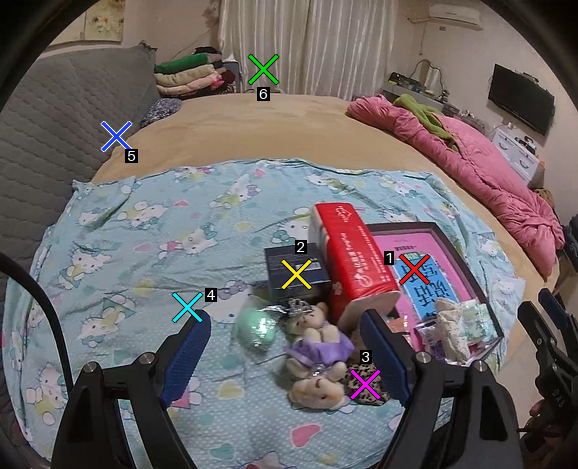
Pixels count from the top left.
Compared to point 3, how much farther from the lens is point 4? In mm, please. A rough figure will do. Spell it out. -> Sixty-eight millimetres
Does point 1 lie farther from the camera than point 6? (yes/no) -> No
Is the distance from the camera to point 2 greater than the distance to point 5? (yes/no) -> No
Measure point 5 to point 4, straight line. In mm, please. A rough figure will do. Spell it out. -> Nine hundred forty-seven millimetres
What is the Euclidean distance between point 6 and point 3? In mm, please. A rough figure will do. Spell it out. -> Two thousand eight hundred sixty-five millimetres
